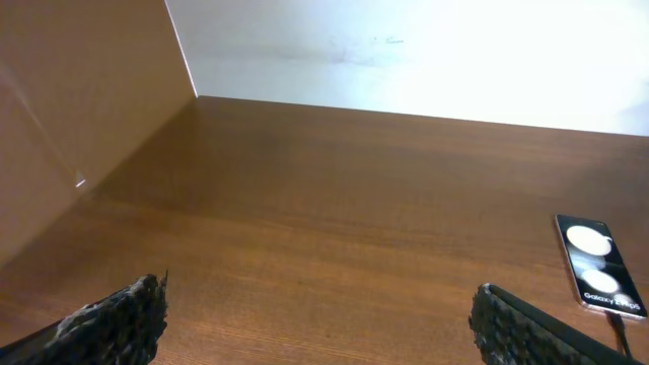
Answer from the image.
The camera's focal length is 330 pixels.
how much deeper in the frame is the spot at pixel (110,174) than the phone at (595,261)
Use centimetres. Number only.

17.8

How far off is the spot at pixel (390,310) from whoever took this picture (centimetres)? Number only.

41.9

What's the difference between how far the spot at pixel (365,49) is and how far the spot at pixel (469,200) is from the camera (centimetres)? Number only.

15.7

